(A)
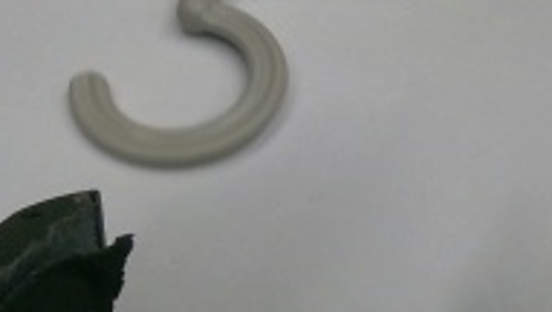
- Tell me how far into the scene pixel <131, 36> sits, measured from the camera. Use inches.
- 8.9 inches
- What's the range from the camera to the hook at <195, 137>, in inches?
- 7.6 inches
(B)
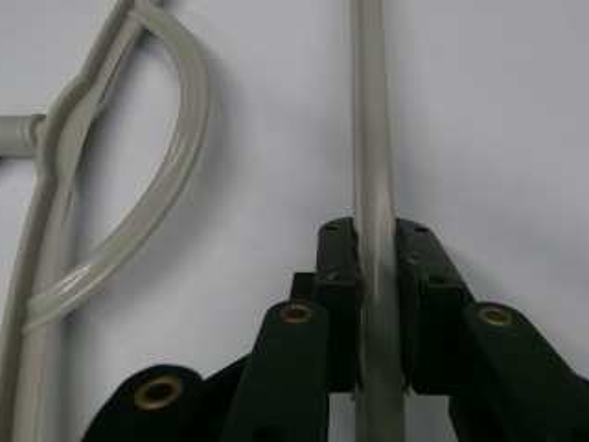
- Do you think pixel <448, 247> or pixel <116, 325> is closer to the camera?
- Pixel <116, 325>
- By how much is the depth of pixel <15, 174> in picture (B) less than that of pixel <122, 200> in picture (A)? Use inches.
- 1.6 inches
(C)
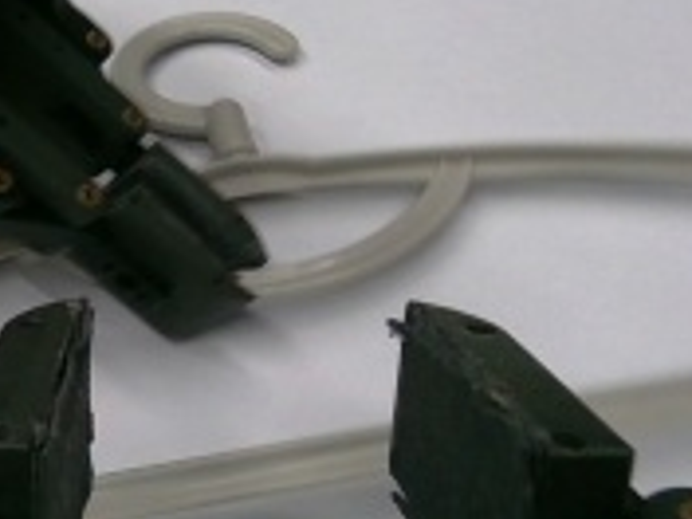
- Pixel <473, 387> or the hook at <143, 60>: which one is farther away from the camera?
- The hook at <143, 60>
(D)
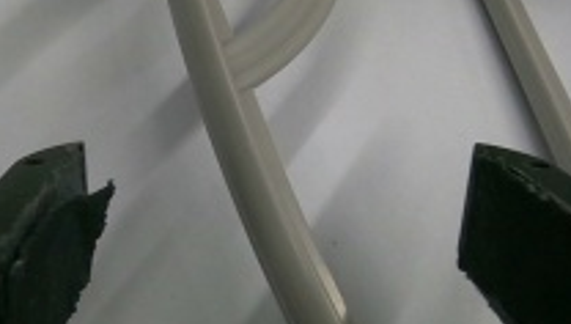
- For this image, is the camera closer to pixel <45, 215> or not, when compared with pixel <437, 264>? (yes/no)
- Yes
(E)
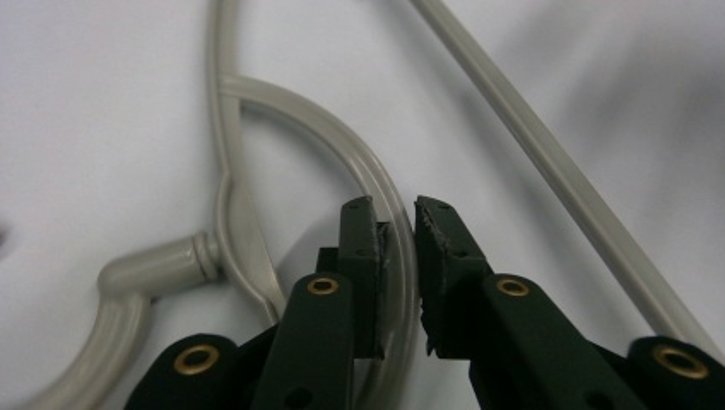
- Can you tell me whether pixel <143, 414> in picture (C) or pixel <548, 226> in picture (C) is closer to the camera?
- Pixel <143, 414> in picture (C)
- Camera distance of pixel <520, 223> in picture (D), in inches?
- 3.4 inches
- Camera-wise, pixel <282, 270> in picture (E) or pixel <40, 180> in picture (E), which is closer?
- Pixel <282, 270> in picture (E)
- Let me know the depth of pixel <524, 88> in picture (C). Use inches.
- 11.4 inches
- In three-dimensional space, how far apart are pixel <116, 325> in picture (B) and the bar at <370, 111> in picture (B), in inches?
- 3.8 inches
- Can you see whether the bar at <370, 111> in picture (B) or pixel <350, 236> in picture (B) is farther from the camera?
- The bar at <370, 111> in picture (B)
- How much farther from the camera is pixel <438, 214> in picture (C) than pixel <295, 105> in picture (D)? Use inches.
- 4.1 inches
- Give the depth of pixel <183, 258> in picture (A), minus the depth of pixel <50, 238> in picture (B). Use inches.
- 2.2 inches
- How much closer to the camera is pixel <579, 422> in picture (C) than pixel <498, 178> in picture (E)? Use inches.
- 2.3 inches
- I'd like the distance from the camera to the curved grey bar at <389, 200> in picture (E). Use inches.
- 4.4 inches
